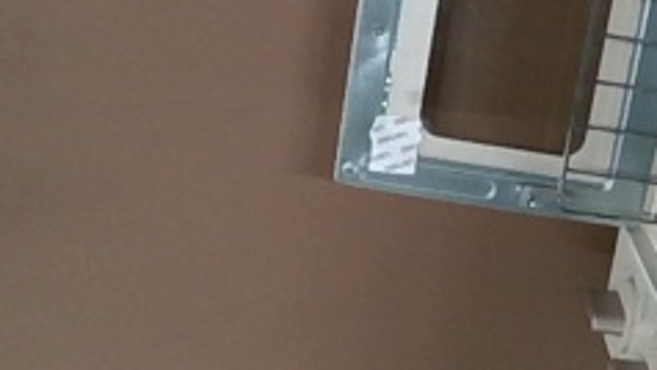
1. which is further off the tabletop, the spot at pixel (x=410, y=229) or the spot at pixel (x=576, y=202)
It's the spot at pixel (x=576, y=202).
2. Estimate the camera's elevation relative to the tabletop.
It's 57.0cm up.
